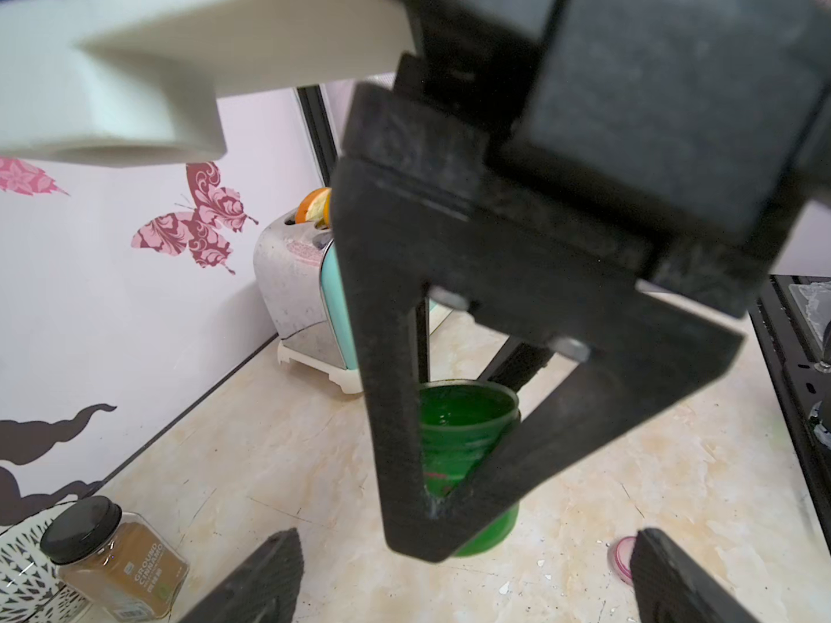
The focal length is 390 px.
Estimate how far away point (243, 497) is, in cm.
41.2
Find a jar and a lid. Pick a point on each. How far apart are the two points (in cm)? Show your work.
Jar: pixel (115, 558), depth ~ 28.8 cm
Lid: pixel (80, 529), depth ~ 28.0 cm
Gap across the image ~ 3.0 cm
Depth gap = 28.8 - 28.0 = 0.8 cm
Straight-line distance = sqrt(gap across the image**2 + depth gap**2) = sqrt(3.0**2 + 0.8**2) = 3.1 cm
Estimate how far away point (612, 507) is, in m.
0.354
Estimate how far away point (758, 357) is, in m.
0.483
